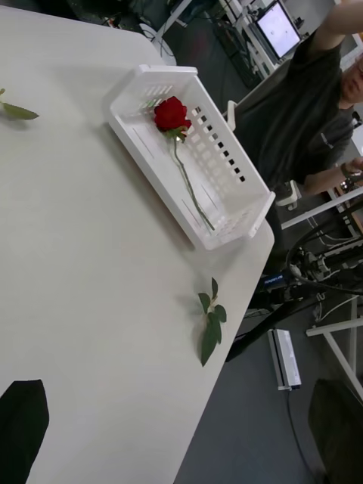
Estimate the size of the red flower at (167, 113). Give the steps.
Actual span ≈ 7.4 cm
Opposite edges: (155, 114), (186, 112)
Span in pixels = √((186 − 155)² + (114 − 112)²) = 31 px
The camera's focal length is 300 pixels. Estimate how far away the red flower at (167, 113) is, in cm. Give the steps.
Depth = focal length × actual span / span in pixels = 300 × 7.4 / 31 = 71.6 cm
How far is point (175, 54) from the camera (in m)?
3.19
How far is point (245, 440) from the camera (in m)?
1.65
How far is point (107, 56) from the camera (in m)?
0.66
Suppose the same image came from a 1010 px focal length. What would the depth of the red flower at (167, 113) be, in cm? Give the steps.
Depth = focal length × actual span / span in pixels = 1010 × 7.4 / 31 = 241.1 cm
